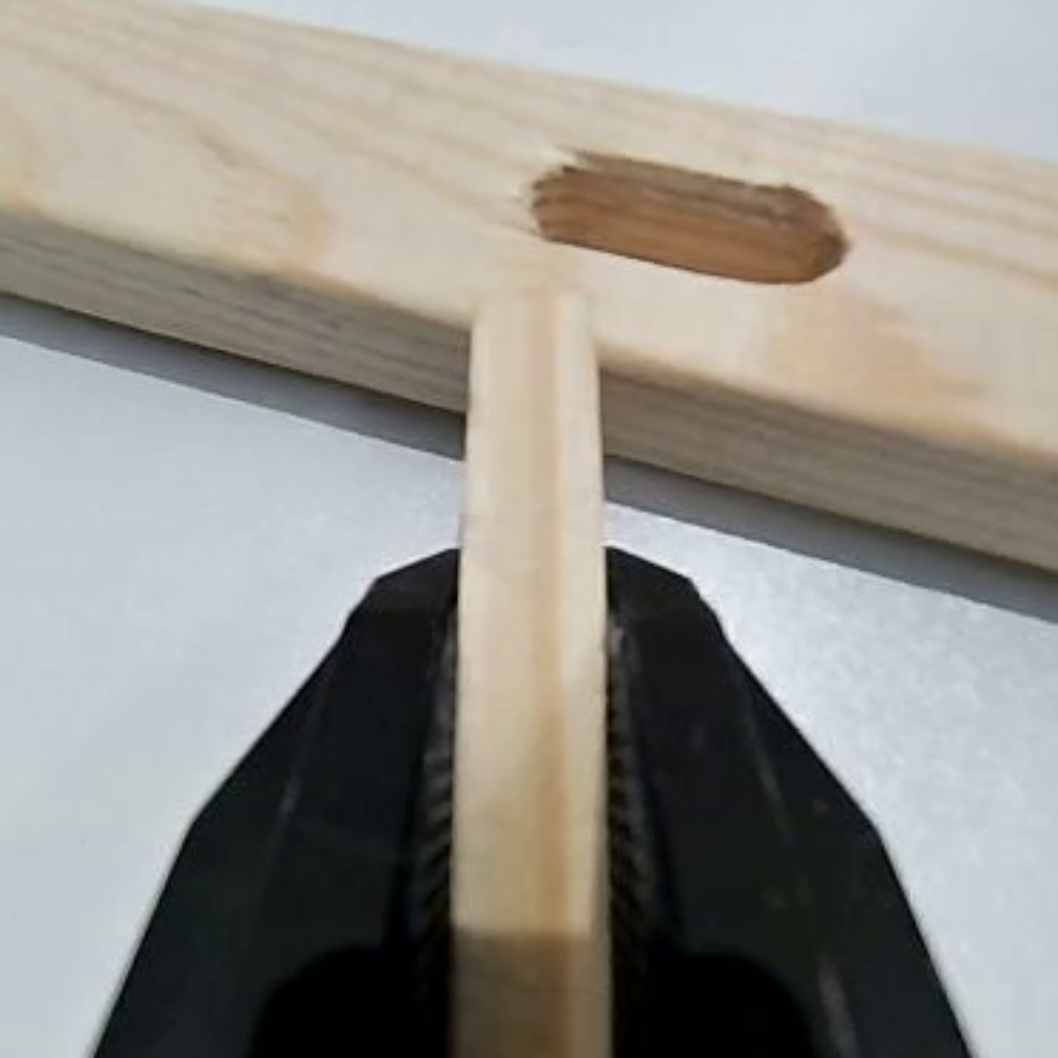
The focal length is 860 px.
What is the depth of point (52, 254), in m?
0.108
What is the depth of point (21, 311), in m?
0.123
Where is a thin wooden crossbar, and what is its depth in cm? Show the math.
Pixel: (533, 496)
Edge pixels: (453, 746), (604, 746)
Apparent span = 604 - 453 = 151 px
Real span: about 1.2 cm
Distance = focal length * real span / apparent span = 860 * 1.2 / 151 = 6.8 cm
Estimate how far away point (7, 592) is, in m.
0.105
